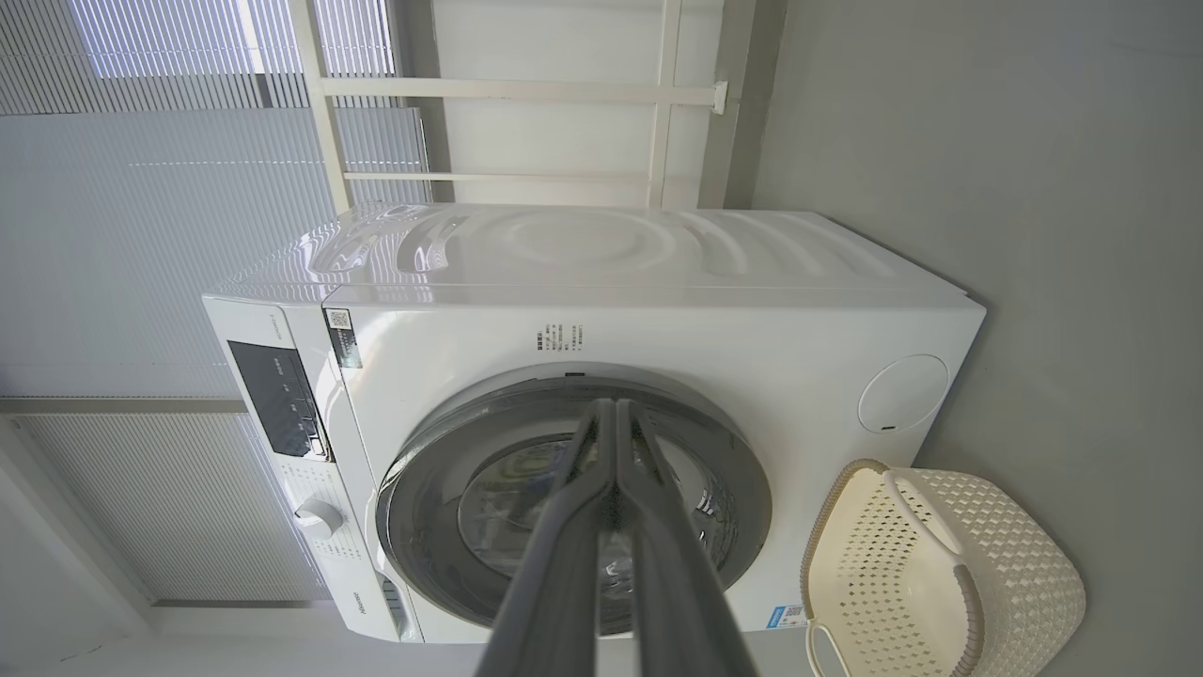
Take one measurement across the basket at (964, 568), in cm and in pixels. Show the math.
Actual span ≈ 27.9 cm
Edge pixels: (802, 568), (1073, 568)
Apparent span = 1073 - 802 = 271 px
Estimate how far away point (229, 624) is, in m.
1.82
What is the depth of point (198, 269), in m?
1.19
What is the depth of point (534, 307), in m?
0.43
